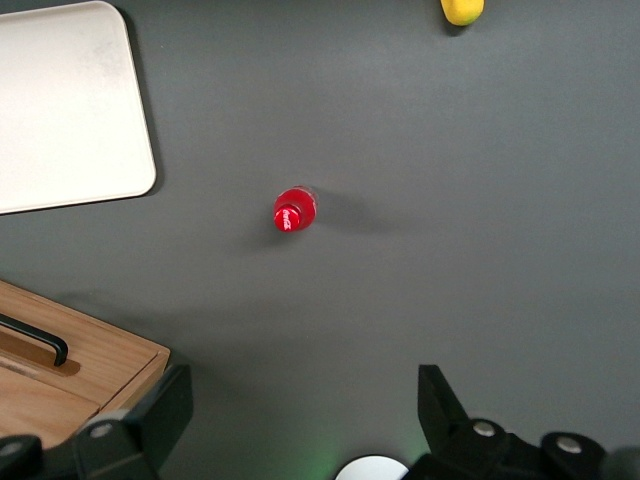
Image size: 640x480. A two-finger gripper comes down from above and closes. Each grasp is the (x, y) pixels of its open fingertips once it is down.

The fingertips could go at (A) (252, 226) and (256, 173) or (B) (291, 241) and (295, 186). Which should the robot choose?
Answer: B

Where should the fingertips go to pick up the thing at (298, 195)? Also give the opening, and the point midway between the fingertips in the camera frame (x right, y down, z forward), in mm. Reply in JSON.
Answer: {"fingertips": [[286, 240], [297, 186]], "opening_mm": 62, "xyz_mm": [-36, -30, 432]}

